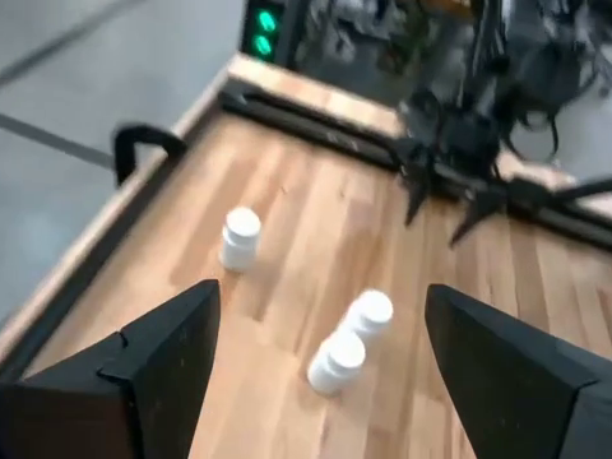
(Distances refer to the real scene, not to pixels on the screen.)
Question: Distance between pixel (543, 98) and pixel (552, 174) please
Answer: approx. 41.8 cm

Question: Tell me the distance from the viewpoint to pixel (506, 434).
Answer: approx. 7.5 cm

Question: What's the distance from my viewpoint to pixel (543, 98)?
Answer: approx. 41.8 cm

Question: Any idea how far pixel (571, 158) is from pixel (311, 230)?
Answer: approx. 265.1 cm

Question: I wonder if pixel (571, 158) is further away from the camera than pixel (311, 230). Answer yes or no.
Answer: yes

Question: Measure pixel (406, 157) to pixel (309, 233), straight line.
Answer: approx. 15.8 cm

